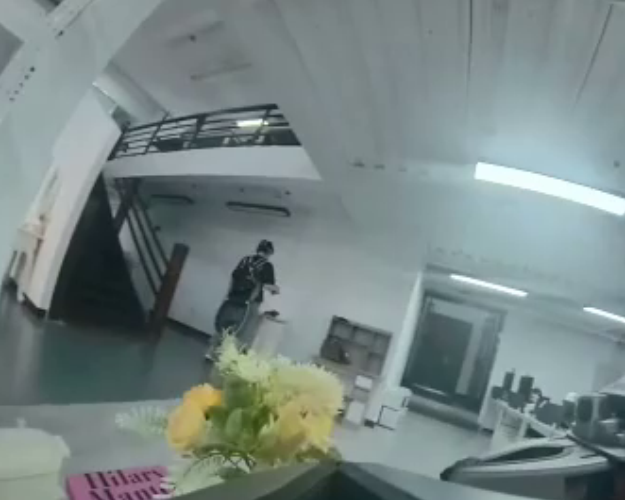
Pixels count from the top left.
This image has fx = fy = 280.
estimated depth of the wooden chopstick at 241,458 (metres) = wooden chopstick not visible
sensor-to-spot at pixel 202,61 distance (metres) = 6.2
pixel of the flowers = 250,408
